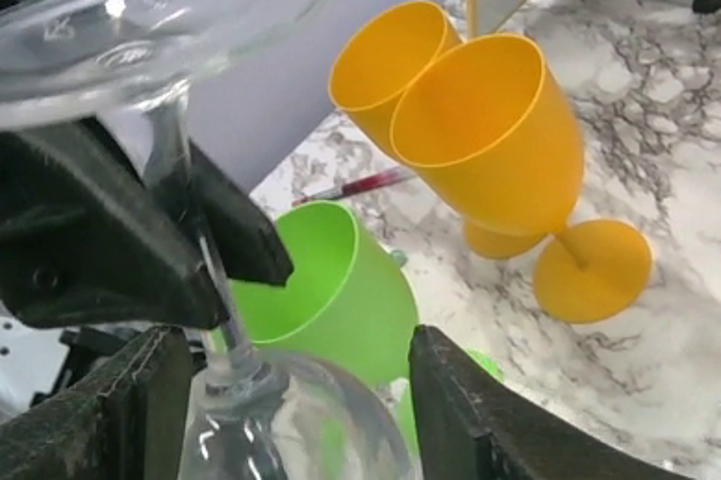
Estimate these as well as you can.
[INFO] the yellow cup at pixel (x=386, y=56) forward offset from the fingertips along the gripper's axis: 30 cm
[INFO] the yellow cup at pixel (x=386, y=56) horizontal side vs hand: Right
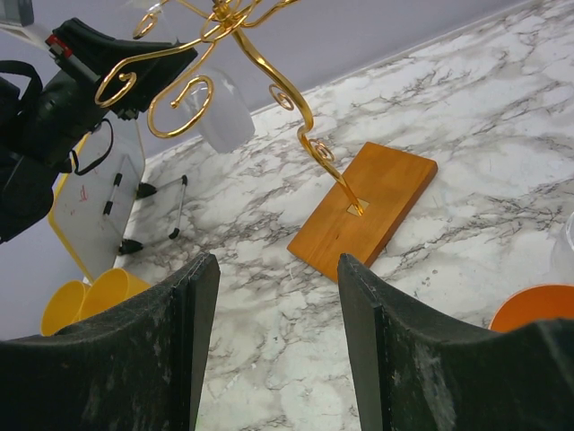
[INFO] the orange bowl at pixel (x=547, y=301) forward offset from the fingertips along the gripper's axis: 2 cm
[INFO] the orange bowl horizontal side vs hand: Right
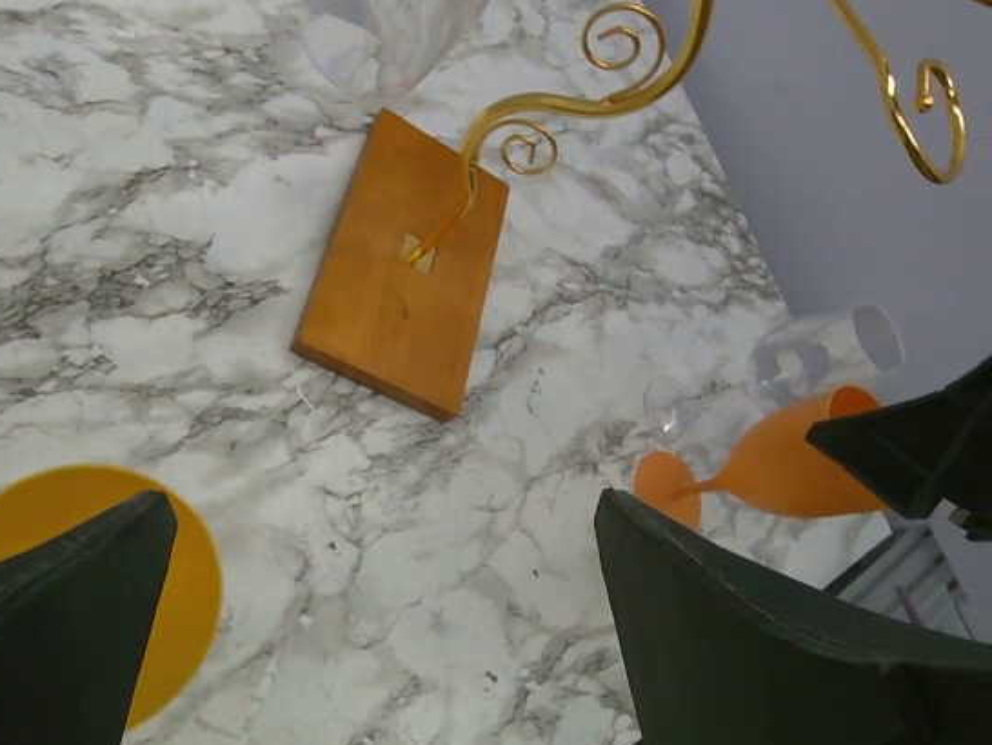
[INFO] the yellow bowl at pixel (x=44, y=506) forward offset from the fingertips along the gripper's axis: 4 cm
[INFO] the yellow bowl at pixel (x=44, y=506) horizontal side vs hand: Left
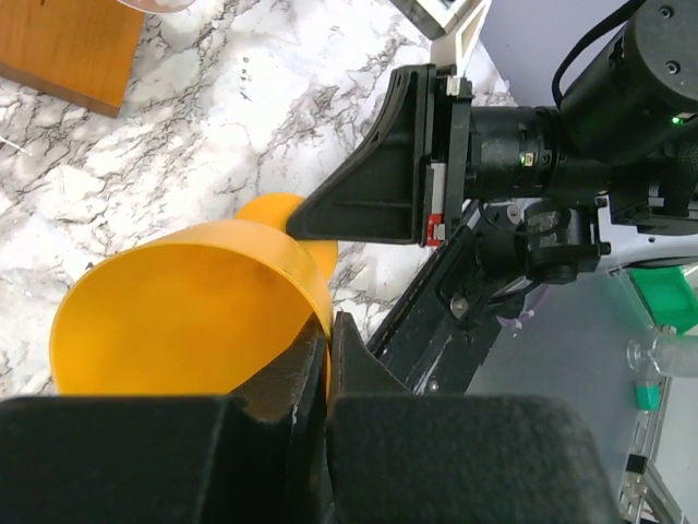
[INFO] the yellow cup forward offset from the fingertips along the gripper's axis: 1 cm
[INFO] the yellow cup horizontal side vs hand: Left
